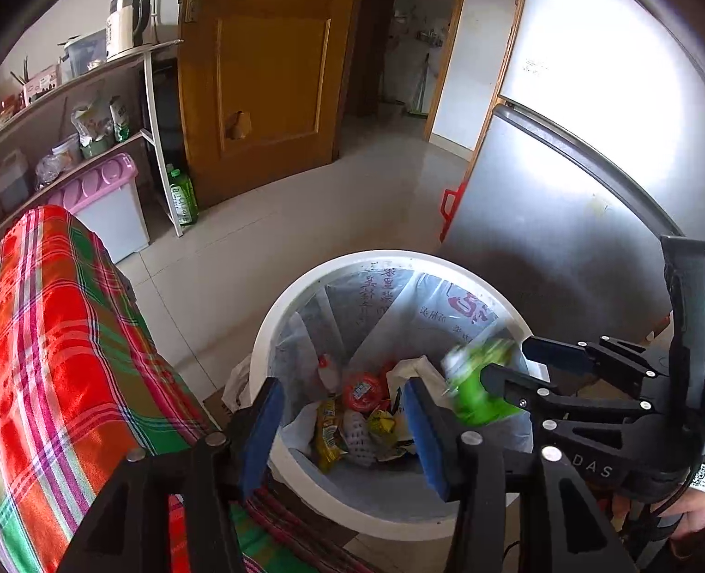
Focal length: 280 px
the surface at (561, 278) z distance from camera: 41.8 centimetres
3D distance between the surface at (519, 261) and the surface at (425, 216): 83.0 centimetres
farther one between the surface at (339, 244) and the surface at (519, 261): the surface at (339, 244)
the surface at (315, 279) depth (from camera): 23.4 centimetres
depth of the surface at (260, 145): 107.6 centimetres
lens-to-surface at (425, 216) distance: 126.3 centimetres
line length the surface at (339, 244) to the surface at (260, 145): 58.3 centimetres
